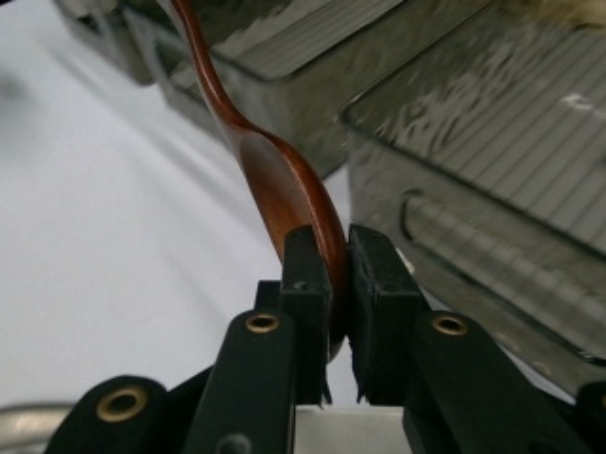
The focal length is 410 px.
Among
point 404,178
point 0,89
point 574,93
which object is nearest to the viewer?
point 404,178

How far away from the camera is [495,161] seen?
9.09 inches

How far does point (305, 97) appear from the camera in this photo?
18.8 centimetres

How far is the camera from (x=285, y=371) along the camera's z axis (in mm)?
57

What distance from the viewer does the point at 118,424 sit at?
5.1 centimetres

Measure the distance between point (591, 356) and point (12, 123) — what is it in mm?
391

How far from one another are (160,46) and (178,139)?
0.198 ft

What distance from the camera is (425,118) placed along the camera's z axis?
20.9 centimetres

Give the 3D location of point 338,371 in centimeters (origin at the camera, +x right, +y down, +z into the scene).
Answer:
(1.5, 6.1, 17.3)

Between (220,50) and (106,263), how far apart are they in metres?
0.195

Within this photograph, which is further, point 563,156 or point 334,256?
point 563,156

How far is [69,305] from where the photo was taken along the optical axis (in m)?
0.209

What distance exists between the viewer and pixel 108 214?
24.4cm

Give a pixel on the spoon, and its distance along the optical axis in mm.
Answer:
(288, 190), 106 mm

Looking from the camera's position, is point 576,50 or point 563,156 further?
point 576,50

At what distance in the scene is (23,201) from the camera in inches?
10.25

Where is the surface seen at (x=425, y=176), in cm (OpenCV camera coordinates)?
(4.1, -1.7, 14.0)

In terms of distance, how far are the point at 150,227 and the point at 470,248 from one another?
0.556 feet
